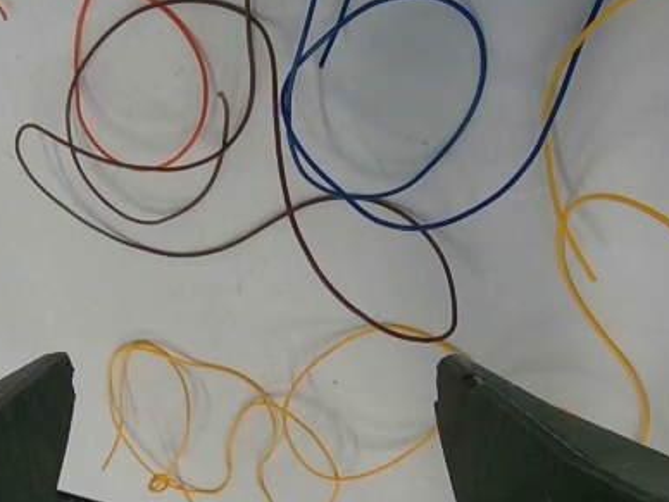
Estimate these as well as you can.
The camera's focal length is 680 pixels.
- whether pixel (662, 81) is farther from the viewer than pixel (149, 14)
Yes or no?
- No
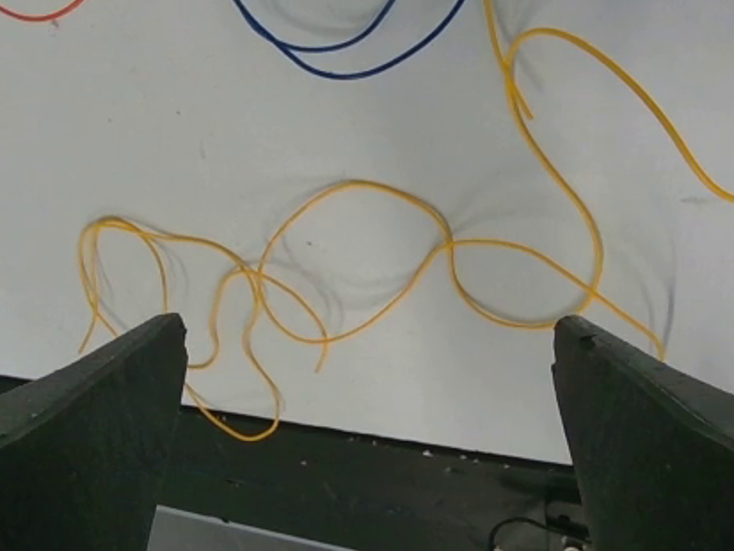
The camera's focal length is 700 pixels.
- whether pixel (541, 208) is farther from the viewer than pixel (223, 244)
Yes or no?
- No
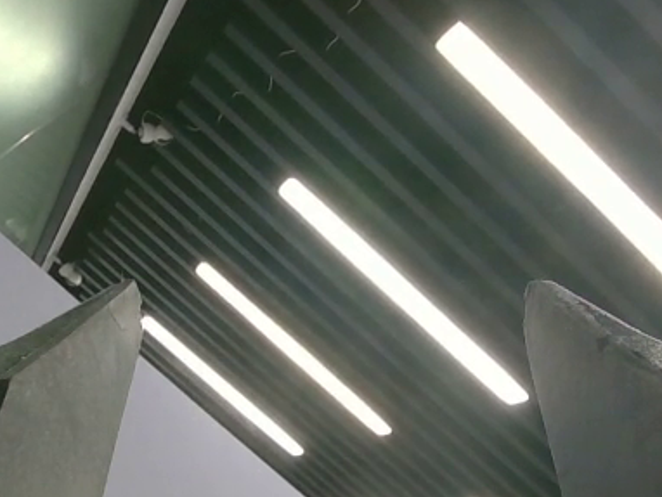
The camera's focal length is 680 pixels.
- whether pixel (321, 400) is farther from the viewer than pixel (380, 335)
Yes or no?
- Yes
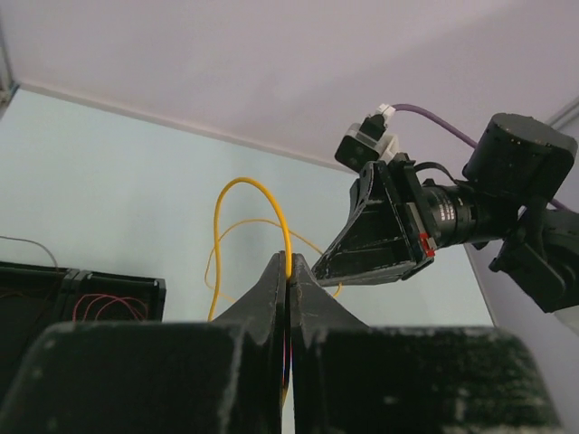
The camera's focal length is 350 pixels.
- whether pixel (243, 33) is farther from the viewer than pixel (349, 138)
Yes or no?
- Yes
